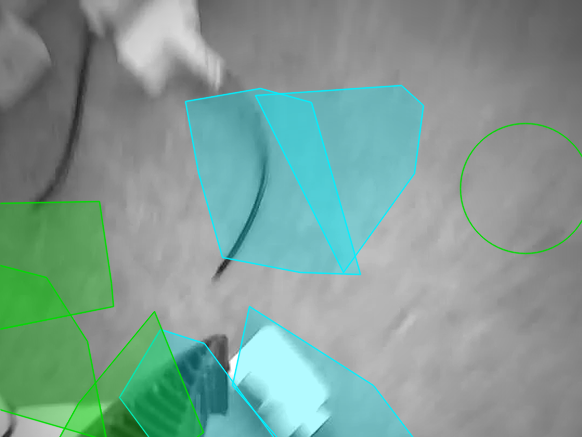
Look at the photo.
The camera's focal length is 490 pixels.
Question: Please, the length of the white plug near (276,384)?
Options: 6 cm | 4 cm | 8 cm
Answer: 6 cm

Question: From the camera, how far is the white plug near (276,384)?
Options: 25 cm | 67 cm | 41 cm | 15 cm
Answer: 25 cm

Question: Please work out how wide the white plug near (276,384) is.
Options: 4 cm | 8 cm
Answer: 4 cm

